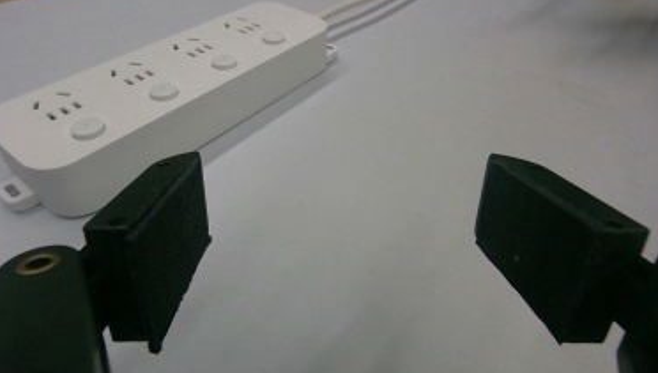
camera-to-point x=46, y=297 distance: 6.0 cm
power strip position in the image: x=153, y=92
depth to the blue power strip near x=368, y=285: not in view
